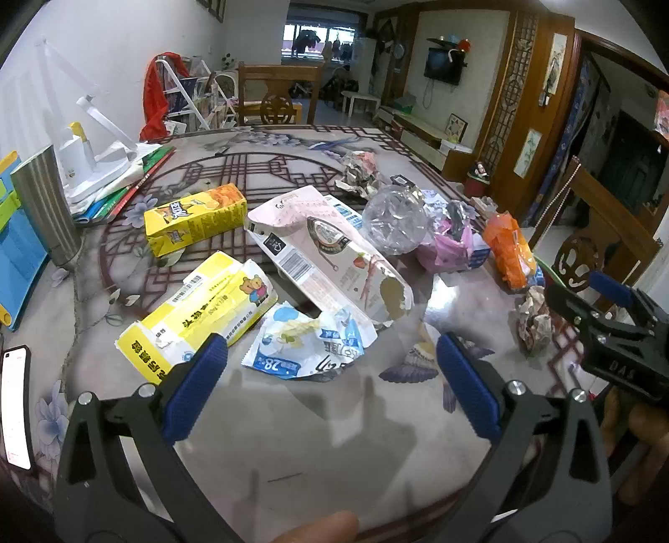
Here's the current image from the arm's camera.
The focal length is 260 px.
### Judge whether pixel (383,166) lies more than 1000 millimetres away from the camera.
No.

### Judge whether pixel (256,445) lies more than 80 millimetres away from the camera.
Yes.

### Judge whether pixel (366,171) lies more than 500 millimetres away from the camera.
No.

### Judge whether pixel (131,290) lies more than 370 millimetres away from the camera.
No.

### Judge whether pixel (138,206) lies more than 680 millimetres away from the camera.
No.

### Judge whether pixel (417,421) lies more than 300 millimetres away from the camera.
No.

